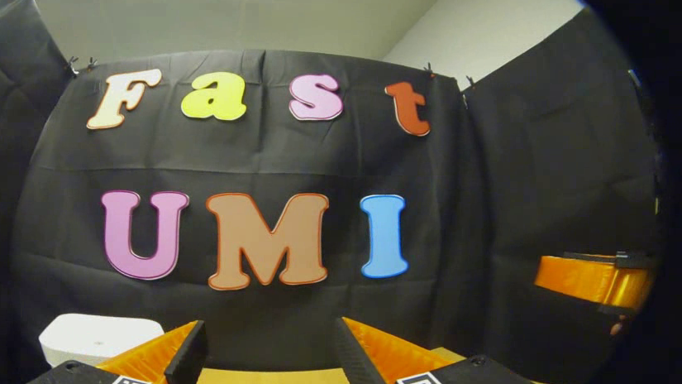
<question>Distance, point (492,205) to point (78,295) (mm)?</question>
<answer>1346 mm</answer>
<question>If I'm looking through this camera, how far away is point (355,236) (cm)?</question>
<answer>73.4 cm</answer>
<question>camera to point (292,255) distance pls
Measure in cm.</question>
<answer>67.3 cm</answer>
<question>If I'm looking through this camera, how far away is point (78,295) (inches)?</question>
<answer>16.7 in</answer>
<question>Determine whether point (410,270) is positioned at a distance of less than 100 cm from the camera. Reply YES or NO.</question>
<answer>YES</answer>
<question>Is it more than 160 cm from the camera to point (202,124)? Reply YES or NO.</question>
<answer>NO</answer>
